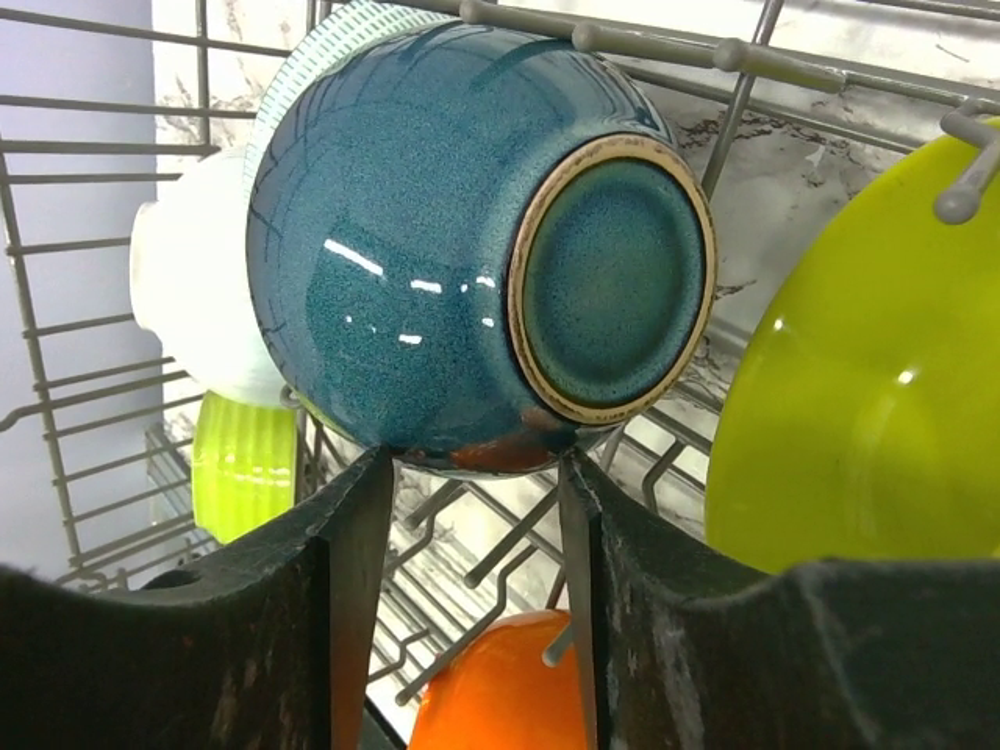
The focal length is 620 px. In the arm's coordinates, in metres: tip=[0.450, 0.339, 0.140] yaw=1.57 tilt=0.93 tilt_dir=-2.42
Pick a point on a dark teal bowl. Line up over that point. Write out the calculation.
Dark teal bowl: pixel (480, 241)
Where the gripper would land: (480, 459)
Gap right in the picture ≈ 0.019 m
Gap up in the picture ≈ 0.052 m
Picture right, in the arm's axes = (cos(yaw), sin(yaw)) = (cos(1.57), sin(1.57)) = (0.001, 1.000)
Picture up, in the arm's axes = (-sin(yaw), cos(yaw)) = (-1.000, 0.001)
Move = gap right × picture right + gap up × picture up = 0.019 × (0.001, 1.000) + 0.052 × (-1.000, 0.001) = (-0.052, 0.019) m
New position = tip + move = (0.450, 0.339) + (-0.052, 0.019) = (0.398, 0.358) m
Distance to move = √((-0.052)² + 0.019²) = 0.055 m
Lined up before the move (within 0.02 m)? 0.055 ≥ 0.02, so no
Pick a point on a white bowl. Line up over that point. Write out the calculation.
White bowl: pixel (189, 288)
Where the gripper would land: (480, 459)
Gap right in the picture ≈ -0.141 m
Gap up in the picture ≈ 0.037 m
Picture right, in the arm's axes = (cos(yaw), sin(yaw)) = (cos(1.57), sin(1.57)) = (0.001, 1.000)
Picture up, in the arm's axes = (-sin(yaw), cos(yaw)) = (-1.000, 0.001)
Move = gap right × picture right + gap up × picture up = -0.141 × (0.001, 1.000) + 0.037 × (-1.000, 0.001) = (-0.037, -0.141) m
New position = tip + move = (0.450, 0.339) + (-0.037, -0.141) = (0.413, 0.198) m
Distance to move = √((-0.037)² + (-0.141)²) = 0.146 m
Lined up before the move (within 0.02 m)? 0.146 ≥ 0.02, so no
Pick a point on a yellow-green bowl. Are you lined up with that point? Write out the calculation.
Yellow-green bowl: pixel (244, 444)
Where the gripper would land: (480, 459)
Gap right in the picture ≈ -0.180 m
Gap up in the picture ≈ -0.041 m (as if seen from straight overhead; perspective puts the point's pixel above the landing spot)
Picture right, in the arm's axes = (cos(yaw), sin(yaw)) = (cos(1.57), sin(1.57)) = (0.001, 1.000)
Picture up, in the arm's axes = (-sin(yaw), cos(yaw)) = (-1.000, 0.001)
Move = gap right × picture right + gap up × picture up = -0.180 × (0.001, 1.000) + (-0.041) × (-1.000, 0.001) = (0.041, -0.180) m
New position = tip + move = (0.450, 0.339) + (0.041, -0.180) = (0.491, 0.159) m
Distance to move = √(0.041² + (-0.180)²) = 0.185 m
Lined up (within 0.02 m)? 0.185 ≥ 0.02, so no
